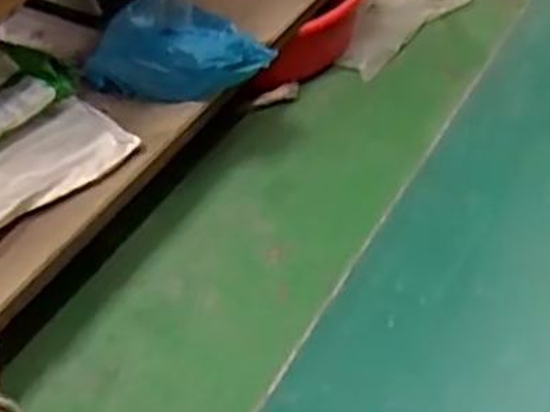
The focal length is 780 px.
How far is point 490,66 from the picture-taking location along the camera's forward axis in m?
0.403

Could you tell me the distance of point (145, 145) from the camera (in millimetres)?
1154

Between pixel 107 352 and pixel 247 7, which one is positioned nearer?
pixel 107 352

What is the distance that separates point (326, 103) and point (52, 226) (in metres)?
0.619

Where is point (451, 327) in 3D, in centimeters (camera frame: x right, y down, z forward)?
(6.8, 4.7, 30.0)

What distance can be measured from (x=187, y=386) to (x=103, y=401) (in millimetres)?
128

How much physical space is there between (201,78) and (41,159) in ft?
0.852

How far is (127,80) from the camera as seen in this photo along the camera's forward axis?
3.968 ft

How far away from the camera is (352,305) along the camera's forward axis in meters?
0.309

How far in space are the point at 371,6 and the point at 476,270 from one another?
1386 mm

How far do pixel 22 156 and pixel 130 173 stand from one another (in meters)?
0.155

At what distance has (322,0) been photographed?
54.14 inches

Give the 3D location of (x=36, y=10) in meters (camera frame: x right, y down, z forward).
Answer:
(-0.428, -0.351, 1.404)

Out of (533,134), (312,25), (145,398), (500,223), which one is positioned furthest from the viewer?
(312,25)

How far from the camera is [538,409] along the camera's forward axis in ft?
0.894

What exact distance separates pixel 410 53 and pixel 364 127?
209 millimetres

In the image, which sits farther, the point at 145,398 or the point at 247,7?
the point at 247,7

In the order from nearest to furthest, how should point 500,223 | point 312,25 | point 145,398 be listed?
point 500,223 → point 145,398 → point 312,25

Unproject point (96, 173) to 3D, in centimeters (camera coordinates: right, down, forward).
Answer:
(-25.4, -4.7, 111.4)

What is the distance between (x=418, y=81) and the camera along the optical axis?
4.896ft

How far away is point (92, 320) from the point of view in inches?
48.84

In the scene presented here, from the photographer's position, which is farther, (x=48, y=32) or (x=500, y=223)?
(x=48, y=32)

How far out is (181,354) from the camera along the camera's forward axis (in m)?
1.215
